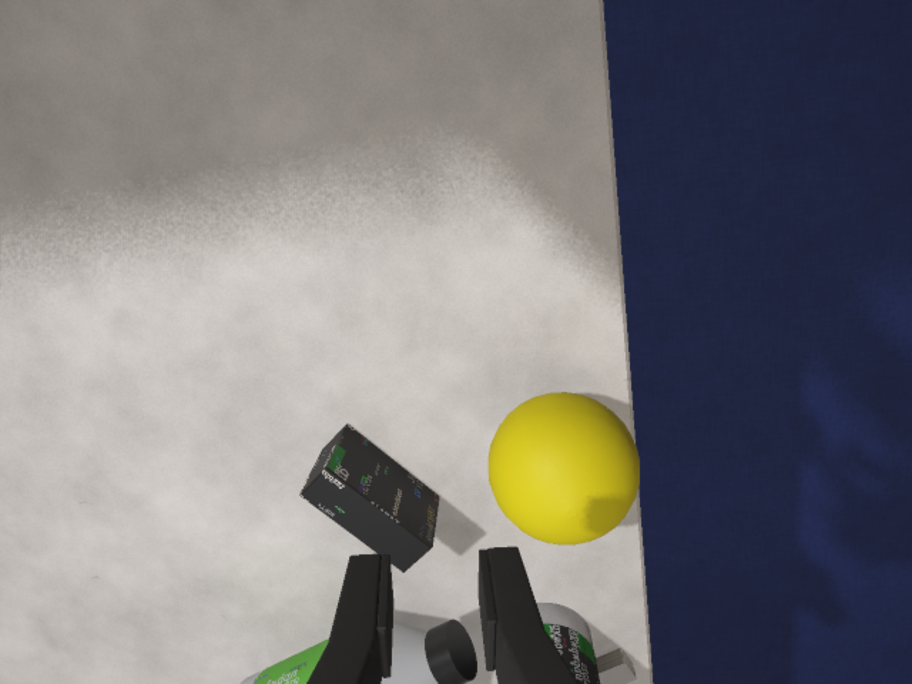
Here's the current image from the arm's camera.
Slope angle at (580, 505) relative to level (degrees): 9
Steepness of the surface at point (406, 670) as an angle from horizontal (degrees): 56
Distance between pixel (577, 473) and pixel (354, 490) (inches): 3.9
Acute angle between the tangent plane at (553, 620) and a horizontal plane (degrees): 89
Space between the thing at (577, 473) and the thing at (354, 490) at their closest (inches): 1.5
